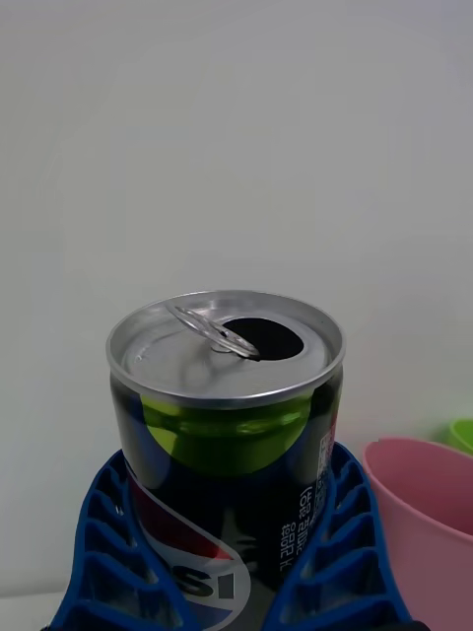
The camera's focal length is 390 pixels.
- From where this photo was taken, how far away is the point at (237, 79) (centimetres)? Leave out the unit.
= 35.7
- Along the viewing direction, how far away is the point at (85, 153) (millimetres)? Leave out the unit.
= 338
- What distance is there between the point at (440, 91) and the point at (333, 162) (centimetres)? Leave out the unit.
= 14.6
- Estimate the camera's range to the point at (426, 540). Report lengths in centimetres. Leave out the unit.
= 30.5
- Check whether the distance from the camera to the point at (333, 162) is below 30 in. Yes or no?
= Yes
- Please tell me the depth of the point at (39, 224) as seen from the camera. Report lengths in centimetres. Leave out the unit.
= 34.1
